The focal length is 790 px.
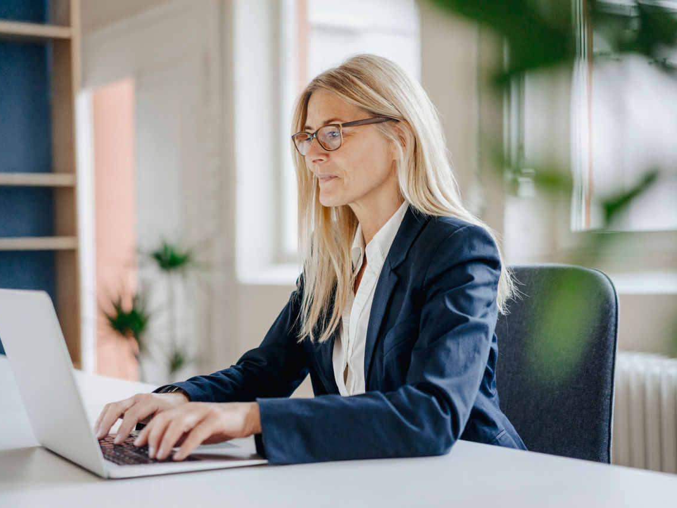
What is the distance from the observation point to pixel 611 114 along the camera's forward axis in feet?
0.73

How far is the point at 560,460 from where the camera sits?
92 cm

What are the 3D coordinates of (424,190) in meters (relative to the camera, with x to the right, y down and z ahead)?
(0.15, -0.11, 1.40)

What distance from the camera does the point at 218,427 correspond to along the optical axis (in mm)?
899

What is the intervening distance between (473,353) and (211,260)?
11.0 ft

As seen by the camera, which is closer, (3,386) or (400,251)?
(400,251)

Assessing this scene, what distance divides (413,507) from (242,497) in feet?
0.56

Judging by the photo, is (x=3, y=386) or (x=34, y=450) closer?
(x=34, y=450)

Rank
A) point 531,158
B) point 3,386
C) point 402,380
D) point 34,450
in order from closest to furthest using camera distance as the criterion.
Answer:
point 531,158 → point 34,450 → point 402,380 → point 3,386

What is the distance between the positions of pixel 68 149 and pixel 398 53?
5.40 feet

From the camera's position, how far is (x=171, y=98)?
4620 millimetres

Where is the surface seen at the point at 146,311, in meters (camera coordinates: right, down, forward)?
(-1.13, 0.34, 4.64)

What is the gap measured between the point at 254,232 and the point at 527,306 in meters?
2.86

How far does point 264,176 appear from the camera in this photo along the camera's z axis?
422 centimetres

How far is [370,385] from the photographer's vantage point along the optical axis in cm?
130

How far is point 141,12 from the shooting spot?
4.82 m

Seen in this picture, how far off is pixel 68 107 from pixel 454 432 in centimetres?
269

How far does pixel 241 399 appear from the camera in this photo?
1.41 metres

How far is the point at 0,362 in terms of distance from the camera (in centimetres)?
205

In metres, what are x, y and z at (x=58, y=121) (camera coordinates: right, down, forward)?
(-1.16, -0.55, 3.27)

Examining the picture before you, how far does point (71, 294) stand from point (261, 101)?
151 cm

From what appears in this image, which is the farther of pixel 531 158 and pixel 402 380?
pixel 402 380

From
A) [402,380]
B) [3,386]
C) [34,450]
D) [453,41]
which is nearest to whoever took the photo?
[453,41]
